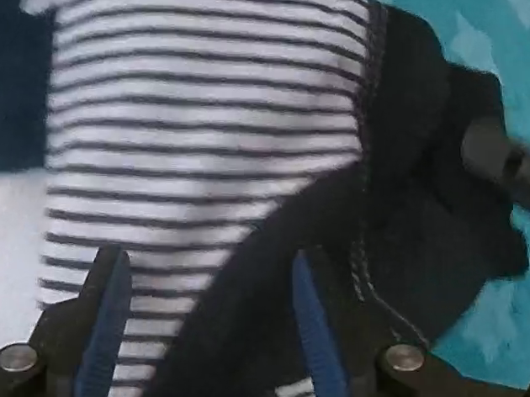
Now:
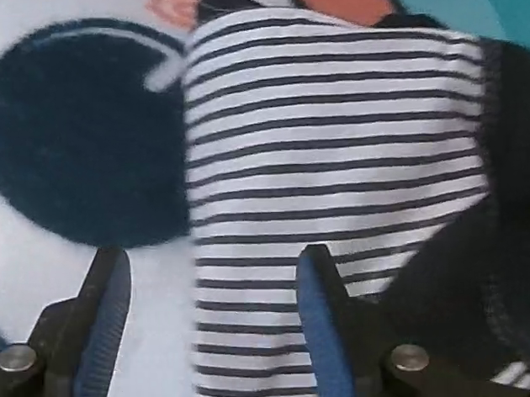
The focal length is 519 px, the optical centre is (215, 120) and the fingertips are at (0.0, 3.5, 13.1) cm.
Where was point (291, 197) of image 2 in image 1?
[154, 131]
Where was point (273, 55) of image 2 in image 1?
out of view
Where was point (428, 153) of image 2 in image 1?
[303, 104]
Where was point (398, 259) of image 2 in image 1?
[260, 209]
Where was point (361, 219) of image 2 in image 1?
[225, 162]
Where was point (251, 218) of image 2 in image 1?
[112, 149]
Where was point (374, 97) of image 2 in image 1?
[252, 40]
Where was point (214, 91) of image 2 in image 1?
[89, 15]
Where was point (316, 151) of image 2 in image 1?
[186, 86]
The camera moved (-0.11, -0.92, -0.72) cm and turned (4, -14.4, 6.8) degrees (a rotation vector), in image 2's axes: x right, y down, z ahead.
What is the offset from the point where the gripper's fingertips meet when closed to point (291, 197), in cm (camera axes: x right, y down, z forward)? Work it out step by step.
Same point in image 1: (154, 131)
Lens distortion: small
With the camera's turn undone = (154, 131) rotated by (-4, 14.4, -6.8) degrees = (289, 167)
Disparity in y = 167 − 197 = -30 px
Pixels from centre = 167 − 120 = 47 px
Depth = (focal length × move down − pixels from centre × move ahead) / disparity = (519 × (-0.92) − 47 × (-0.72)) / (-30) = (-477.48 − (-33.84)) / (-30) = -443.64 / (-30) = 14.8 cm
Right of the camera = (x − centre x) × depth / focal length = (291 − 215) × 14.8 / 519 = 2.2 cm
Down from the camera = (y − centre y) × depth / focal length = (197 − 120) × 14.8 / 519 = 2.2 cm
From the fingertips = (right, down, depth) − fingertips = (2.2, 2.2, 14.8) − (0.0, 3.5, 13.1) = (2.2, -1.3, 1.7) cm
Would the fingertips close on that exact spot? no
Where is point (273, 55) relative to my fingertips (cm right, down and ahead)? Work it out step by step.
Same point in image 1: out of view, so can't triangulate
Depth ≈ 15.5 cm
Right of the camera = (x − centre x) × depth / focal length = (273 − 215) × 15.5 / 519 = 1.7 cm
Down from the camera = (y − centre y) × depth / focal length = (55 − 120) × 15.5 / 519 = -1.9 cm
From the fingertips = (right, down, depth) − fingertips = (1.7, -1.9, 15.5) − (0.0, 3.5, 13.1) = (1.7, -5.4, 2.4) cm
Would the fingertips close on that exact spot? no
